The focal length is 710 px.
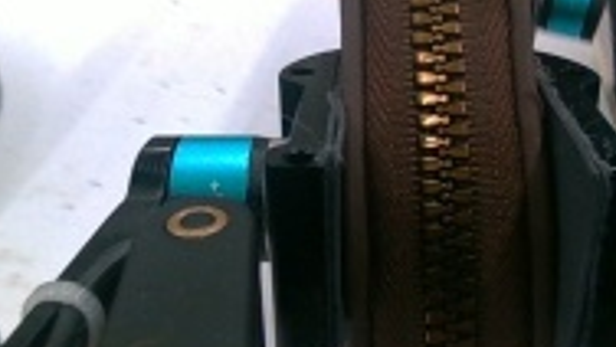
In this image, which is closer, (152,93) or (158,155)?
(158,155)

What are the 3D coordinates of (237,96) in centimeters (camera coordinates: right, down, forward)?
(-3.3, -3.7, 34.2)

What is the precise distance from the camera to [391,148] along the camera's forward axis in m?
0.092

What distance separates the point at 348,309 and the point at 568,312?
0.089 feet

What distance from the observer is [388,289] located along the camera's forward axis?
0.092 metres

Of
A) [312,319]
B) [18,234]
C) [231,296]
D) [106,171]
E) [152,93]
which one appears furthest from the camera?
[152,93]

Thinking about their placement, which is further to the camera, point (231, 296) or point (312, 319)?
point (312, 319)

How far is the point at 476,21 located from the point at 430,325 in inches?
1.61

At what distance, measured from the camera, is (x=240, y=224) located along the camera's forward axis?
0.077m

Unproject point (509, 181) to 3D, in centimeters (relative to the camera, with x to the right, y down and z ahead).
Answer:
(2.6, 0.1, 9.0)

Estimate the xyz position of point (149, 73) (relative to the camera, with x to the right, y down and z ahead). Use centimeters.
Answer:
(-7.6, -4.9, 34.9)

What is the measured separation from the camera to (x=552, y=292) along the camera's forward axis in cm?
9.0

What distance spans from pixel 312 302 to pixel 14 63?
11.84 inches

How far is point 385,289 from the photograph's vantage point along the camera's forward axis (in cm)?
9.2

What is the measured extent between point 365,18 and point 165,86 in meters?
0.258

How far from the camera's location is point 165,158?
9.2cm

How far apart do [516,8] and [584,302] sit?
40 millimetres

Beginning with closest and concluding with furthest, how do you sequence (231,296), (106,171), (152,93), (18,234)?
(231,296), (18,234), (106,171), (152,93)

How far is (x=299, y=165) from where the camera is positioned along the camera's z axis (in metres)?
0.083

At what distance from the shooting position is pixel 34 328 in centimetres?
7.0

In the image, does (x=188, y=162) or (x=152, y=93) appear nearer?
(x=188, y=162)

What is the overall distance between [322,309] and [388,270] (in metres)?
0.010

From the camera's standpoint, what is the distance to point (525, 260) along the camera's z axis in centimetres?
9.0
